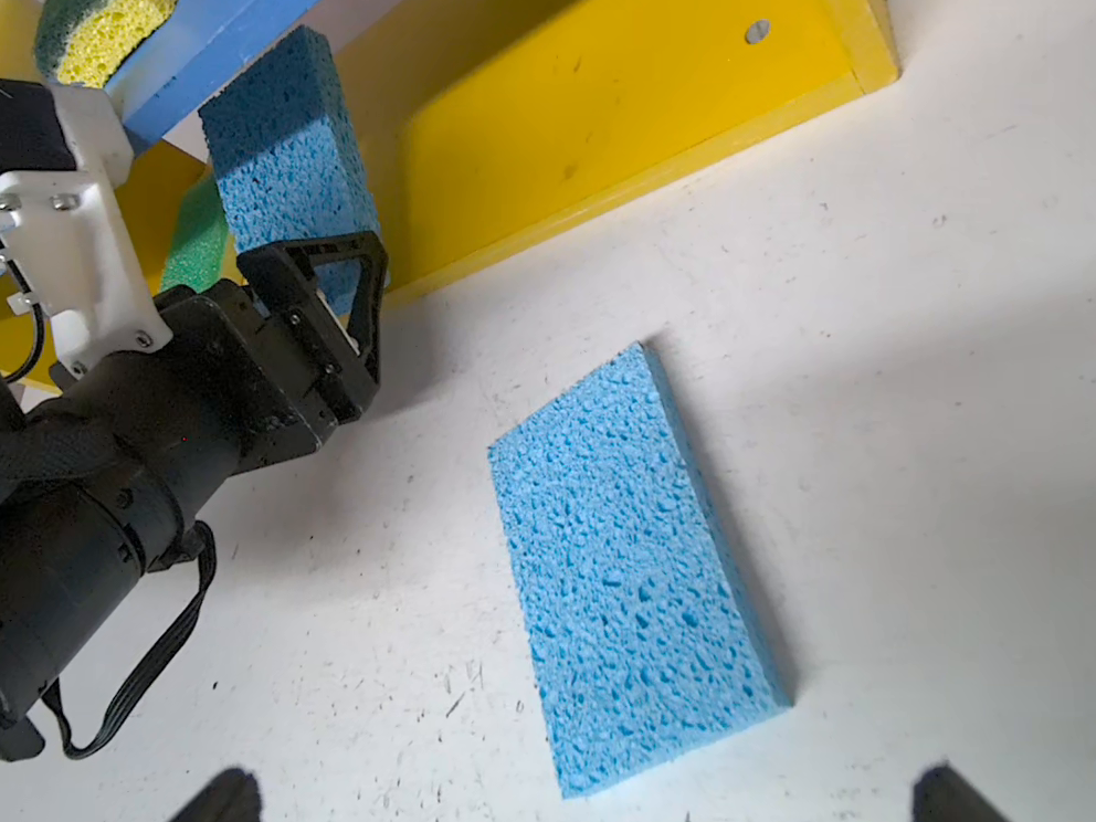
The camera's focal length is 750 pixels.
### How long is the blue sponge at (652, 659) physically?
11.8 cm.

